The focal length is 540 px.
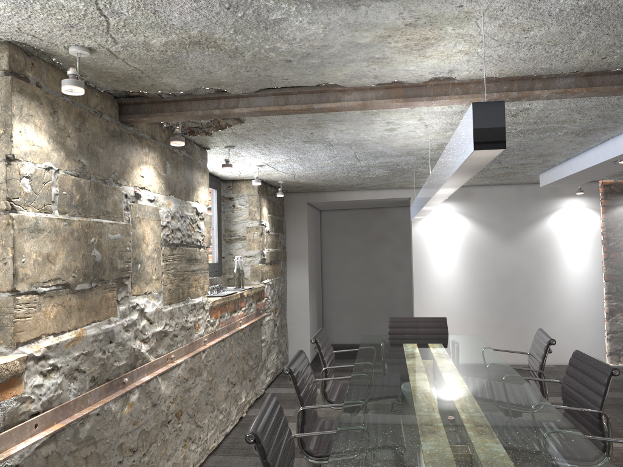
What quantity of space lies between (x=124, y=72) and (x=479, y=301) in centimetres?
531

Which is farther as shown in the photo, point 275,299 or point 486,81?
point 275,299

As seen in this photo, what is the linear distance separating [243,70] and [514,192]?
5.04 m

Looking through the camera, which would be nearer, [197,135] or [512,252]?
[197,135]

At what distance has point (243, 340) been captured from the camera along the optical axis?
15.3ft

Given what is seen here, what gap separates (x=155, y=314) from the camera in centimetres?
292

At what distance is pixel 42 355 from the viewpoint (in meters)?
1.95

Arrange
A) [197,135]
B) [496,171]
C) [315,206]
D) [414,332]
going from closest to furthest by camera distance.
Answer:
[197,135] < [414,332] < [496,171] < [315,206]

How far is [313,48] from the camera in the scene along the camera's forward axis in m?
1.99

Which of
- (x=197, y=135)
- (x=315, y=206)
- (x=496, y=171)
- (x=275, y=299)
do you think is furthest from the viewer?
(x=315, y=206)

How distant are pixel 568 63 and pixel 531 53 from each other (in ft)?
0.78

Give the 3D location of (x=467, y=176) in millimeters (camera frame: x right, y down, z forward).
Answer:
(488, -180, 1688)

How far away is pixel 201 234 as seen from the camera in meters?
3.67

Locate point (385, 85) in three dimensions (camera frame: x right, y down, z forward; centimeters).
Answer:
(34, -67, 245)

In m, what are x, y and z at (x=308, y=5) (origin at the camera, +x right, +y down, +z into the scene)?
(-0.01, -0.69, 1.64)

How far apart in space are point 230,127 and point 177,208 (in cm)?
58

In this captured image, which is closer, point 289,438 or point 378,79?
point 289,438

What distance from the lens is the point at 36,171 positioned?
196 centimetres

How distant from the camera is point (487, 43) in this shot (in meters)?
1.97

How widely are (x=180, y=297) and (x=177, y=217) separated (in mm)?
483

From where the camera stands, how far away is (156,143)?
9.87 feet

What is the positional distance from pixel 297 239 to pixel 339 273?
1508 millimetres

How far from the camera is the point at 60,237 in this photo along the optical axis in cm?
208
